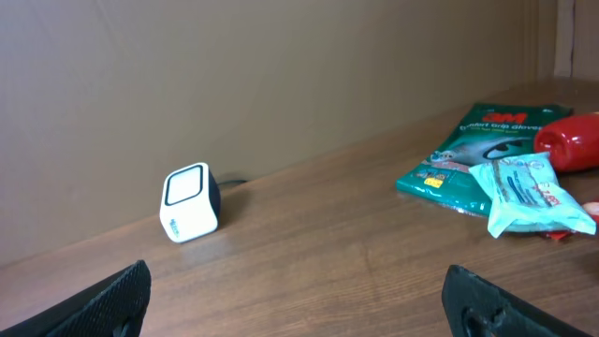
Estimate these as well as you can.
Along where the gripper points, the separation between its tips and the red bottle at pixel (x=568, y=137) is 0.25 meters.
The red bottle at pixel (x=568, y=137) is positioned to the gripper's right.
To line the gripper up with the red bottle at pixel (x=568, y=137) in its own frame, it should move 0.30 meters right and 0.04 meters down.
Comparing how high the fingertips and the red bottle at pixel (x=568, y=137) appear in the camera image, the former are lower.
